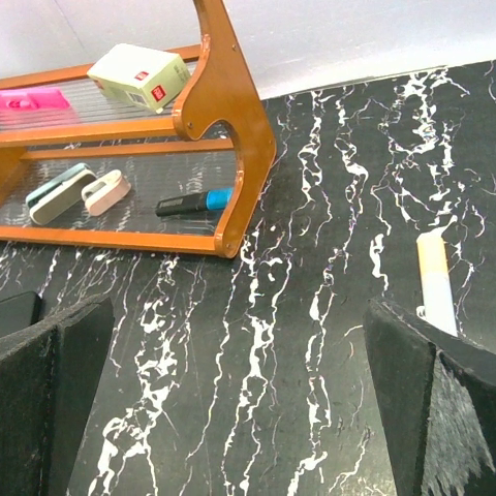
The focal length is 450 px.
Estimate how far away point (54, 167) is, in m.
0.75
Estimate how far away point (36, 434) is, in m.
0.10
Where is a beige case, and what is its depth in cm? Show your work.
Pixel: (141, 74)
Edge pixels: (129, 102), (146, 49)
Size in the image = sqrt((146 - 129)**2 + (102 - 49)**2) = 56 px
Physical size ~ 5.7 cm
Depth = focal length * physical size / size in the image = 450 * 5.7 / 56 = 45.8 cm
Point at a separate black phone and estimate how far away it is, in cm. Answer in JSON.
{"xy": [12, 314], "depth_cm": 55.9}
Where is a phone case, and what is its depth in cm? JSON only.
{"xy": [28, 98], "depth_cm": 53.7}
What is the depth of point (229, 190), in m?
0.52
